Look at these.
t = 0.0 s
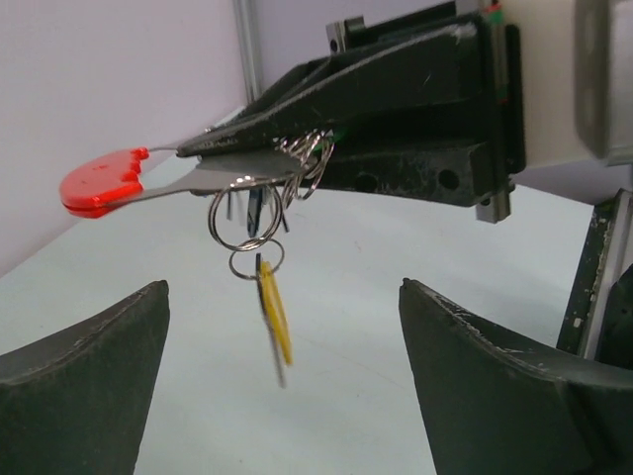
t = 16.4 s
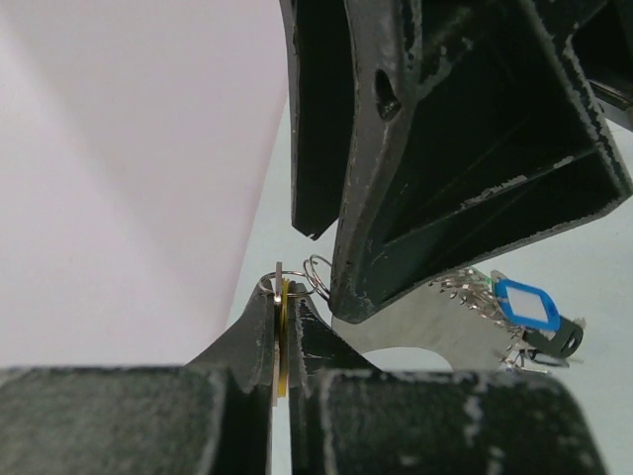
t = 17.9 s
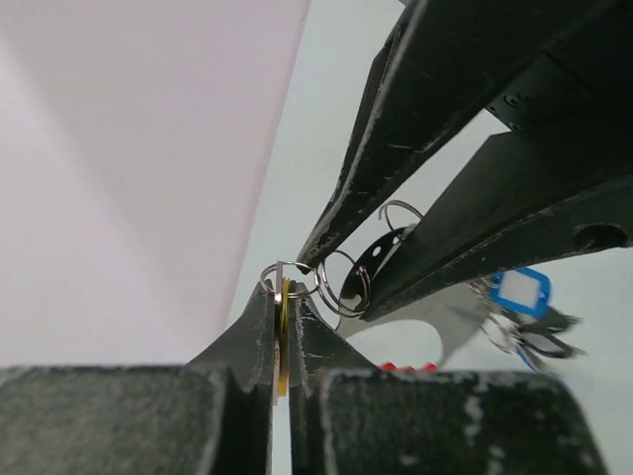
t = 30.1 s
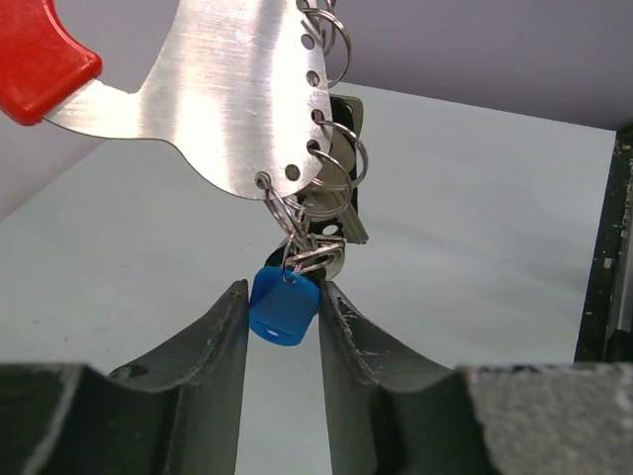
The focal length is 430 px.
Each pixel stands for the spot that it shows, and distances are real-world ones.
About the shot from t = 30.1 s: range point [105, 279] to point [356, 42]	560 mm.
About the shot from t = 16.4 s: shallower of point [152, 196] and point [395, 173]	Point [395, 173].
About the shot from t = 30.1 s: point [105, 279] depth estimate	488 mm.
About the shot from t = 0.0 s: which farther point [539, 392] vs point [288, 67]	Point [288, 67].
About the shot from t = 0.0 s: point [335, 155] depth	170 mm.
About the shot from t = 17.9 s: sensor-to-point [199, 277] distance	677 mm.
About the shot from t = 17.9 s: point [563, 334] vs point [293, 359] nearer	Point [293, 359].
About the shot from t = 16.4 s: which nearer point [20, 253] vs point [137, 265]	Point [20, 253].
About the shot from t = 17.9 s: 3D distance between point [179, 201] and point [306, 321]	593 mm.
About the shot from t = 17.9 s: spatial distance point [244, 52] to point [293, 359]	737 mm.
